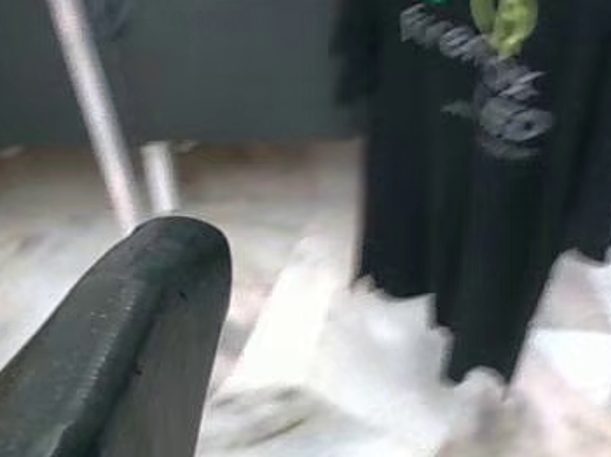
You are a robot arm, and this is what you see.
hey which is further back, point (13, 367) or point (535, 422)
point (535, 422)
I need to know which of point (547, 126) and point (449, 293) is farther from the camera.
point (449, 293)
Give me the depth of point (245, 389). (in centimetres) Roughly is fine. Leave out the unit.
107
Point (535, 422) and point (547, 126): distance in centimetres? Roughly is fine. Leave out the unit.
51
Am I right that point (372, 154) is closer to the camera than point (187, 259), or not? (yes/no)
no
For the log: distance between point (449, 293) and point (372, 154) in centimetres? Roughly is fine. Leave out the unit.
21
